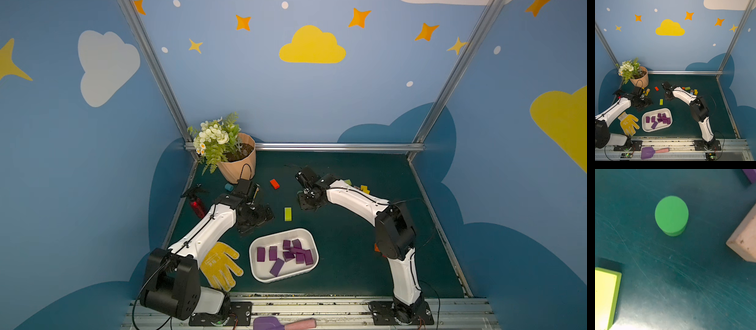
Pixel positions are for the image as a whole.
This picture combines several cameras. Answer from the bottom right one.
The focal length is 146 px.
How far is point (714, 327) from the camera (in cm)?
16.1
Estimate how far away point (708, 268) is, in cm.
15.7
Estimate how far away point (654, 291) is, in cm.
16.3
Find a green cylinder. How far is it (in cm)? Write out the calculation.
Pixel: (671, 214)
Endpoints: (654, 216), (688, 216)
Apparent span = 688 - 654 = 34 px
Real span ≈ 2.9 cm
Depth = focal length * real span / apparent span = 146 * 2.9 / 34 = 12.5 cm
